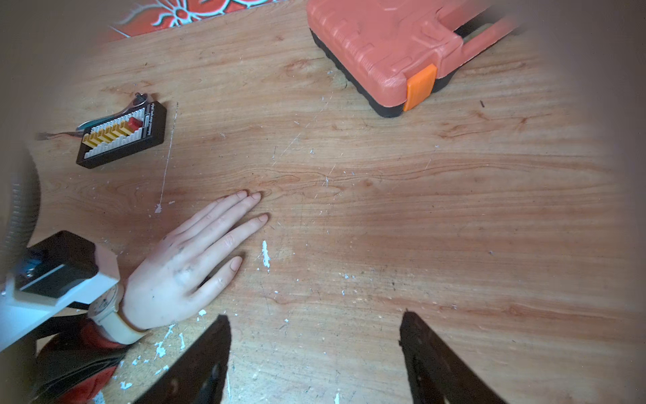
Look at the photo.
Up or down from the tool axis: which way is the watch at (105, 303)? Down
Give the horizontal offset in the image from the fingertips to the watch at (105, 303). Left 20.7 centimetres
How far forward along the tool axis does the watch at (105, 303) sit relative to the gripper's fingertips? Around 9.0 centimetres
